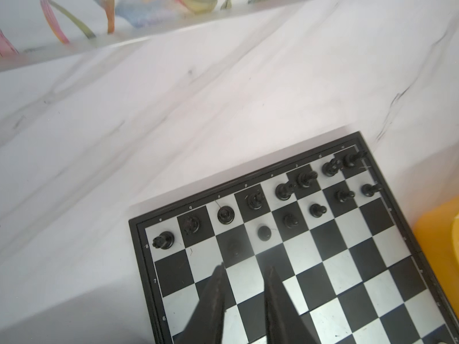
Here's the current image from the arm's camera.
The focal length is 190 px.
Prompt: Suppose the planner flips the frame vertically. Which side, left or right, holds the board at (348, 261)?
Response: right

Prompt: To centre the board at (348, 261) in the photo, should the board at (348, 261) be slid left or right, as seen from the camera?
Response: left

